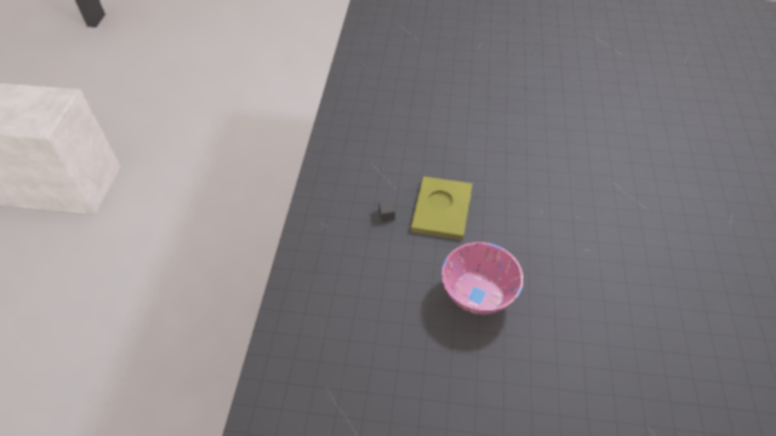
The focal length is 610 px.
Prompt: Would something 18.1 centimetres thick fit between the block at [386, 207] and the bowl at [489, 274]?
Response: no

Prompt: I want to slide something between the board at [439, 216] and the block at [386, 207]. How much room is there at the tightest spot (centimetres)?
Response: 2.6 centimetres

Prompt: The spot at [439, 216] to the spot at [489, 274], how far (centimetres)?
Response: 11.2 centimetres

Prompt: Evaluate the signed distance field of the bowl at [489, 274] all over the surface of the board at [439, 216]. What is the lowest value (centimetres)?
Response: 4.8 centimetres

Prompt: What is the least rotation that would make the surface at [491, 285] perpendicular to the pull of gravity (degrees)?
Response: 1°

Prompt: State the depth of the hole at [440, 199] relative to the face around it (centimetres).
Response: 0.7 centimetres

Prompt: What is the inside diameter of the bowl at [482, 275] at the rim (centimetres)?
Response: 9.5 centimetres

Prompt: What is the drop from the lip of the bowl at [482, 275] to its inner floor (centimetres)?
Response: 3.8 centimetres

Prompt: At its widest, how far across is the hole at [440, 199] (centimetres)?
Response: 3.6 centimetres

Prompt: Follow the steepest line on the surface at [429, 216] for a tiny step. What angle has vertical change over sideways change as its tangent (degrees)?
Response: 1°

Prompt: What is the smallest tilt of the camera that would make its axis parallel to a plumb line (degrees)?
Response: 38°

